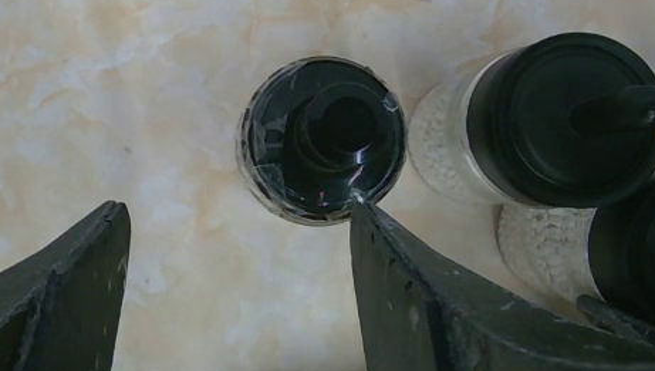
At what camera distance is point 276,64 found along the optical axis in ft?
1.049

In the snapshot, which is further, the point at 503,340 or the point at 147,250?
the point at 147,250

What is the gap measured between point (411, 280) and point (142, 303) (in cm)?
24.1

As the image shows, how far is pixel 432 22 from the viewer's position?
0.330 meters

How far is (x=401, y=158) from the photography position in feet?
0.719

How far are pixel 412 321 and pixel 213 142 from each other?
0.758ft

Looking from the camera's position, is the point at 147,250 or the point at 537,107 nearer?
the point at 537,107

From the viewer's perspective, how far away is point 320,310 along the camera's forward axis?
324 millimetres

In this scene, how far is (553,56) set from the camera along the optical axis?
0.223 m

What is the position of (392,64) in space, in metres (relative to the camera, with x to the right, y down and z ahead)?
(0.033, -0.064, 0.328)

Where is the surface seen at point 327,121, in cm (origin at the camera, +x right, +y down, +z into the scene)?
(-0.1, -1.9, 18.2)

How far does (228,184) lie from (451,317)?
24.2cm

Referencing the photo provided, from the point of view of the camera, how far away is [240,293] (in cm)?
31.9

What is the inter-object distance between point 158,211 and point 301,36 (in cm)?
11.9

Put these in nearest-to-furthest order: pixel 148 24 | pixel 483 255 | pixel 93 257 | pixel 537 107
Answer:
pixel 93 257 < pixel 537 107 < pixel 148 24 < pixel 483 255

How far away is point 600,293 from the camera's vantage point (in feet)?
0.804

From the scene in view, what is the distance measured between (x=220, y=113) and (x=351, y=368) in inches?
5.82

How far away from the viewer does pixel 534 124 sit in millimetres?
221

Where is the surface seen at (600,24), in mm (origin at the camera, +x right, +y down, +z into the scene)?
(143, -86, 342)

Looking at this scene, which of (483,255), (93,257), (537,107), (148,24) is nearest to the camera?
(93,257)

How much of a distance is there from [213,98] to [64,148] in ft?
0.271

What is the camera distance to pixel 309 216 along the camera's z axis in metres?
0.216

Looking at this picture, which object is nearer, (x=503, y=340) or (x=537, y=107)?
(x=503, y=340)
